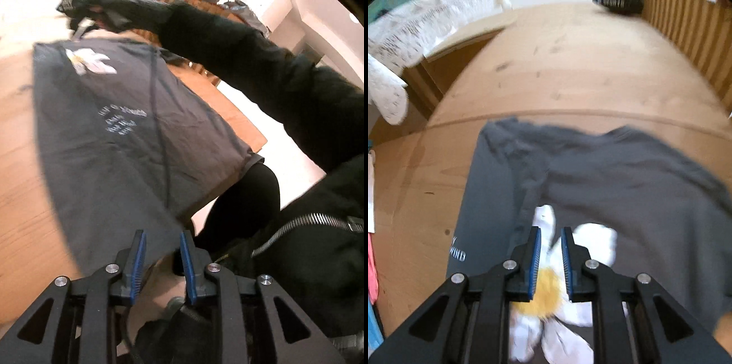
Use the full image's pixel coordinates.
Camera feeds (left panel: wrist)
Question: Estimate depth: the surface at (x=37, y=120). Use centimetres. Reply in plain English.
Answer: Maybe 18.8 cm.

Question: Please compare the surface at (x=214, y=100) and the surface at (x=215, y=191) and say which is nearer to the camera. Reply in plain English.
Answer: The surface at (x=215, y=191) is nearer.

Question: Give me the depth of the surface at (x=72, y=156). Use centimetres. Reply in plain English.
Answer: The camera is 19.6 cm from the surface at (x=72, y=156).

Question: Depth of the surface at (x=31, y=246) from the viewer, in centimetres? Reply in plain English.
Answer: That's 12.3 cm.

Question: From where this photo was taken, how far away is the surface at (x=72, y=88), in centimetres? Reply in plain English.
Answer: About 24.6 cm.

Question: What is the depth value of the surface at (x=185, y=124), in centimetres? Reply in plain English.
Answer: I'd estimate 30.1 cm.

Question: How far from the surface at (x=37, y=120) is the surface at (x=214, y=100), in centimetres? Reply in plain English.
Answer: I'd say 42.5 cm.

